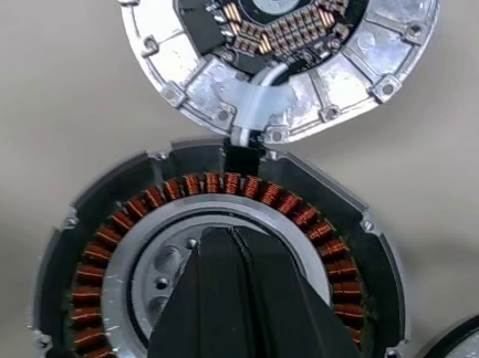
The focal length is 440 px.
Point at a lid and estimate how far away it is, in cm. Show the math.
Pixel: (278, 33)
Endpoints: (128, 37), (428, 37)
Size in pixels = 428 - 128 = 300 px
True size ≈ 8.6 cm
Depth = focal length × true size / size in pixels = 440 × 8.6 / 300 = 12.6 cm
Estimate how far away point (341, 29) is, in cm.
12.7
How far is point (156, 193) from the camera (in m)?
0.13
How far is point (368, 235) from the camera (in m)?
0.12
